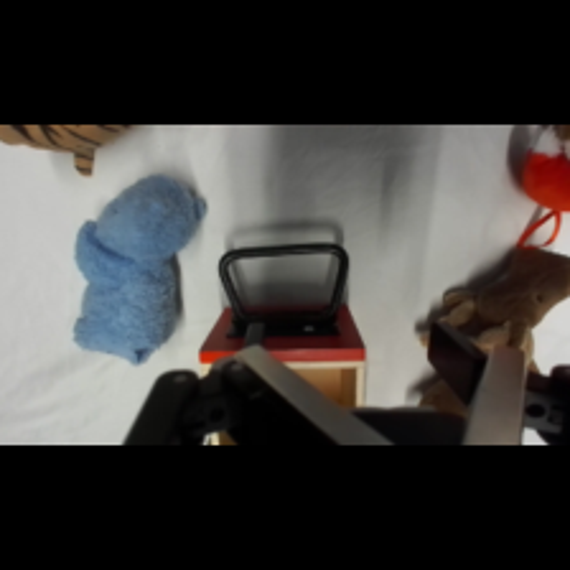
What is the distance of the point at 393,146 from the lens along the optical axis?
0.781 feet

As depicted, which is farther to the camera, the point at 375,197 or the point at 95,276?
the point at 375,197

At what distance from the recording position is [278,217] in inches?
10.30

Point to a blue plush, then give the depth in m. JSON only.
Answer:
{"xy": [133, 268], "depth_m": 0.231}

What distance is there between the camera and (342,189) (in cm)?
25.2

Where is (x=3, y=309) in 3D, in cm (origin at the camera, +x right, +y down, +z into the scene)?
(-28.1, 2.0, 30.6)

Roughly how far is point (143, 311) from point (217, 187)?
11.6 centimetres

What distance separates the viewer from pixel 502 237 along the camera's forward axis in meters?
0.26

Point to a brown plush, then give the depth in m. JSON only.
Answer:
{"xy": [502, 306], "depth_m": 0.247}

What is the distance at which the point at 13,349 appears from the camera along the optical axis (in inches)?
12.83

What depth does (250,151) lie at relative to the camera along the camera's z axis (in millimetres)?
242

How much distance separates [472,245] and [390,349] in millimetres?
123

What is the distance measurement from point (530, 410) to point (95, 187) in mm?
311

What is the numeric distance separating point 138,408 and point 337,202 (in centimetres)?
31.3

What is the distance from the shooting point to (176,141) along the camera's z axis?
0.789 ft

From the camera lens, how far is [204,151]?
0.24m

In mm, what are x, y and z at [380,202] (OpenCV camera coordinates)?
(78, -72, 255)

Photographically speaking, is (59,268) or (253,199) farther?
(59,268)

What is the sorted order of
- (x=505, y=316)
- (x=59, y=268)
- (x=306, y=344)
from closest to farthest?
(x=306, y=344) < (x=505, y=316) < (x=59, y=268)

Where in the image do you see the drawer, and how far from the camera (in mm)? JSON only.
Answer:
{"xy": [286, 337], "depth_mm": 237}
